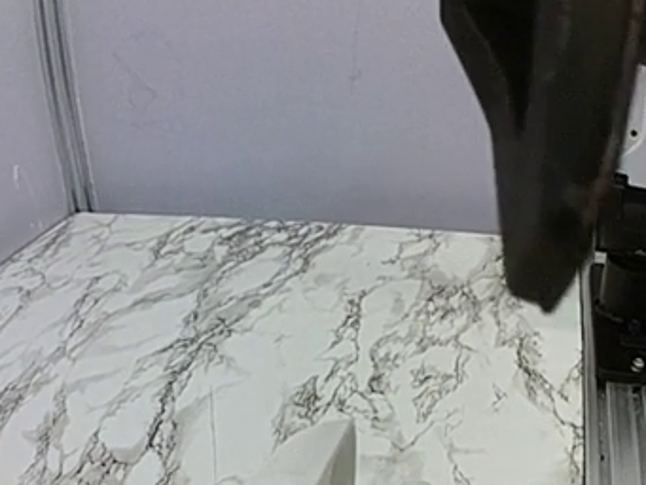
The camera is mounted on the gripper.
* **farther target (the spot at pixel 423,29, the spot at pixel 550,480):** The spot at pixel 423,29
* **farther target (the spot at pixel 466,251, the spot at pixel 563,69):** The spot at pixel 466,251
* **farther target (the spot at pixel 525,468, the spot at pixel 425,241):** The spot at pixel 425,241
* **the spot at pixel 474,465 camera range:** 0.40 m
